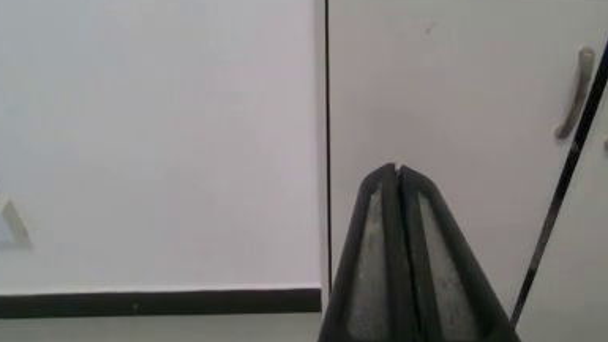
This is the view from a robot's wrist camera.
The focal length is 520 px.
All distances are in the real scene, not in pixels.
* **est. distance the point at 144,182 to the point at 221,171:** 133 mm.
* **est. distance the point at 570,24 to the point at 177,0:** 496 mm.
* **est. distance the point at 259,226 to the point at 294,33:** 367 mm.
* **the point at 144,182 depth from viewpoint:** 896 mm.
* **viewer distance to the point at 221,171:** 876 mm.
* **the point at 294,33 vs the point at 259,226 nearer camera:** The point at 294,33.
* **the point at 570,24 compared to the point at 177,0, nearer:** The point at 570,24.
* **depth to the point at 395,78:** 456 mm.
